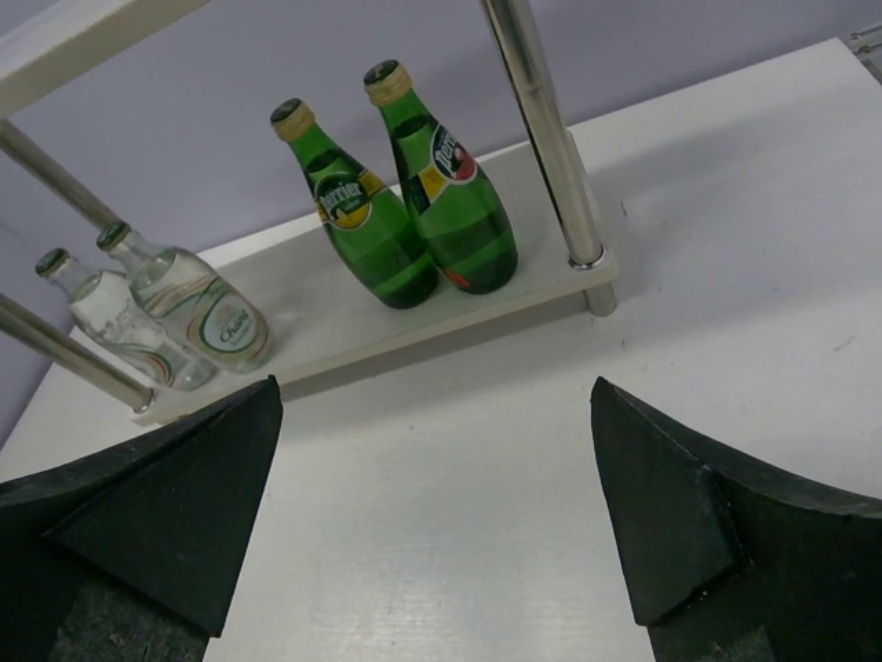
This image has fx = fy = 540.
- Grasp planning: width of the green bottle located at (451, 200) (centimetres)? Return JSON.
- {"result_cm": 5.4}
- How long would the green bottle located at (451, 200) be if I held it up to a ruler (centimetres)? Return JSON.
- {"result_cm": 18.5}
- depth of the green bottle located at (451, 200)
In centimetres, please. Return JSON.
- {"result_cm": 37.6}
